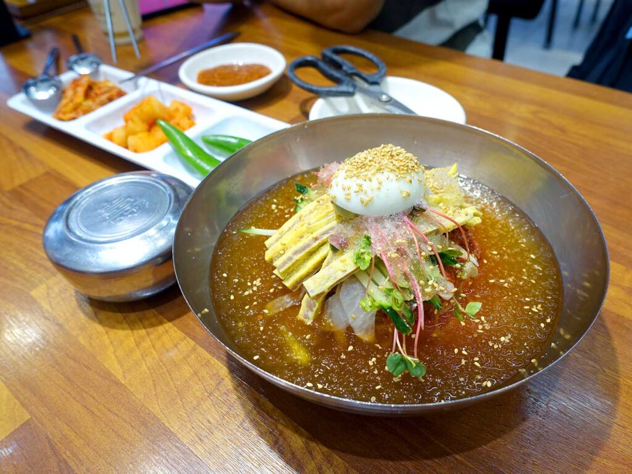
the metal chopstick at (183, 54) breadth (millimeters) = 7
3D distance between the black handled scissors at (347, 76) and the white round plate at (399, 92) (millimeters) = 53
estimated depth of the white round plate at (399, 92) (millimeters) = 520
